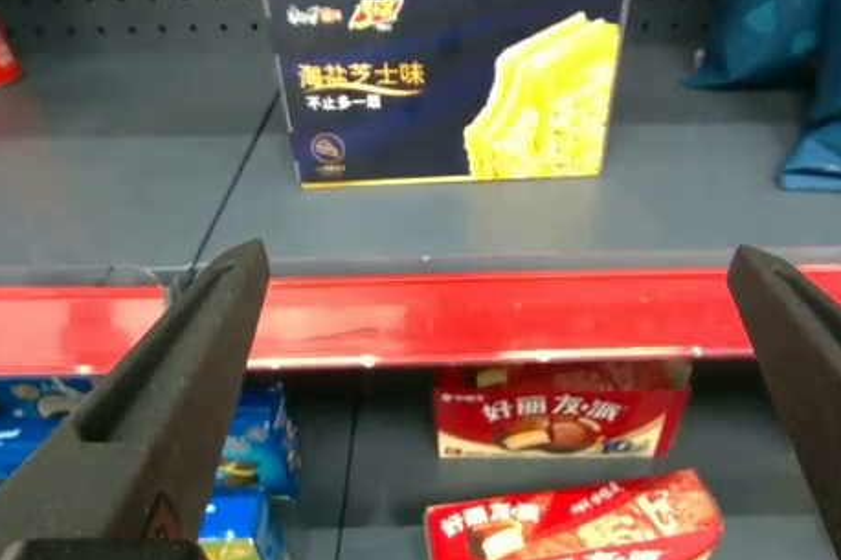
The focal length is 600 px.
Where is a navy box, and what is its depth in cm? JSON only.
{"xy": [448, 70], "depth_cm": 32.6}
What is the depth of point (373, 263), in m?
0.30
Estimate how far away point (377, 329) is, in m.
0.30
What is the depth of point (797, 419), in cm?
10.0
